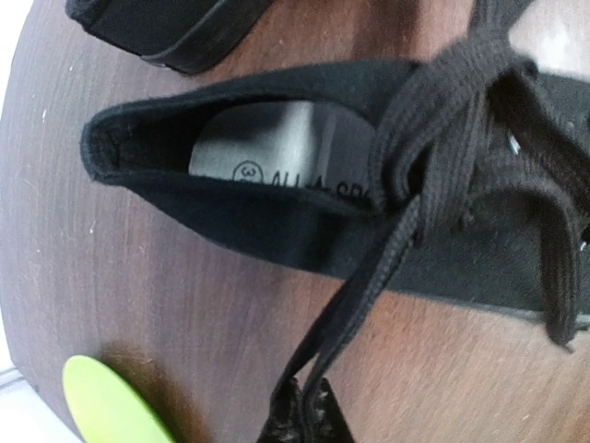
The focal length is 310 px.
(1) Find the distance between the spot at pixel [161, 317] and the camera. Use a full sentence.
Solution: The scene depth at the spot at pixel [161, 317] is 6.5 inches.
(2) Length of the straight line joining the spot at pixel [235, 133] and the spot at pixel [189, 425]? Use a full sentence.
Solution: From the spot at pixel [235, 133] to the spot at pixel [189, 425] it is 7.2 inches.
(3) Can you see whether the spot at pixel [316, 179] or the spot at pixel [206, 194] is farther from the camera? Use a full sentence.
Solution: Of the pair the spot at pixel [316, 179] and the spot at pixel [206, 194], the one farther out is the spot at pixel [316, 179].
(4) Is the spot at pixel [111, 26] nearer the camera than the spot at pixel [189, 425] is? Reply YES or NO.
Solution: YES
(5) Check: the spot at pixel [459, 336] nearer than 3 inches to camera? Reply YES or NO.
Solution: NO
